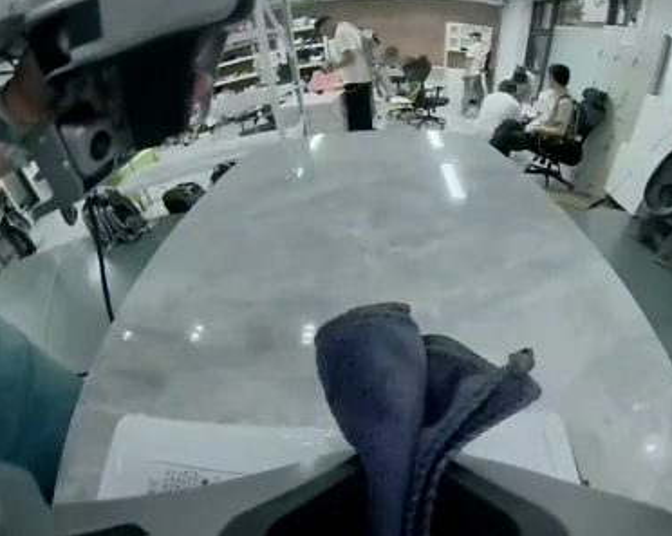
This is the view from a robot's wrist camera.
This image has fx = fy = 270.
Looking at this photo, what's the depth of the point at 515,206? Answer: 0.387 m
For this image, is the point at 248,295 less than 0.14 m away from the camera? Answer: No
